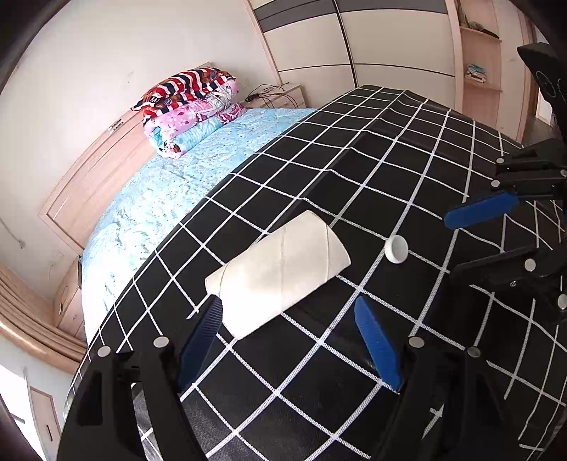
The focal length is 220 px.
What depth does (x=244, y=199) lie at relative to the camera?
0.706 feet

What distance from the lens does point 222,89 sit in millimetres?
1019

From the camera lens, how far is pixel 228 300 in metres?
0.125

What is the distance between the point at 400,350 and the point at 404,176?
0.533 feet

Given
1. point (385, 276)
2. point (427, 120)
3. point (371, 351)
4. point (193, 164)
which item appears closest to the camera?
point (371, 351)

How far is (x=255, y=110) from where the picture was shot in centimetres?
116.3

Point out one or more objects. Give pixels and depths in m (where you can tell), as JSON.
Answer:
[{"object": "wardrobe", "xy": [354, 46]}, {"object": "black checked bed cover", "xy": [390, 170], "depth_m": 0.185}, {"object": "light blue sheet", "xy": [170, 199], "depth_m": 0.777}, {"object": "white cardboard tube", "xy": [280, 271], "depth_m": 0.129}, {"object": "small white bottle cap", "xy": [396, 249], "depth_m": 0.133}]

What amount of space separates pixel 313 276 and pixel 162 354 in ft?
0.307

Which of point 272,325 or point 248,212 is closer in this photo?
point 272,325

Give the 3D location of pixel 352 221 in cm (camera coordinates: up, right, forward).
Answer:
(1.6, 5.0, 16.6)

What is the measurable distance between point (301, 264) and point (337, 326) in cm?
4.5

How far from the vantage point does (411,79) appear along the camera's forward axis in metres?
0.941

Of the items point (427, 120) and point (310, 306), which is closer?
point (310, 306)

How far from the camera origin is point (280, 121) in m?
0.929

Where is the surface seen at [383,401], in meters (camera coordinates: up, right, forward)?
(-0.091, 0.054, 0.090)

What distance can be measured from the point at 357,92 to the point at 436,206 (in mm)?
292

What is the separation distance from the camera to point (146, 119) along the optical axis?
91.1 cm

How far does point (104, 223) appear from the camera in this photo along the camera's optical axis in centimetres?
97.0
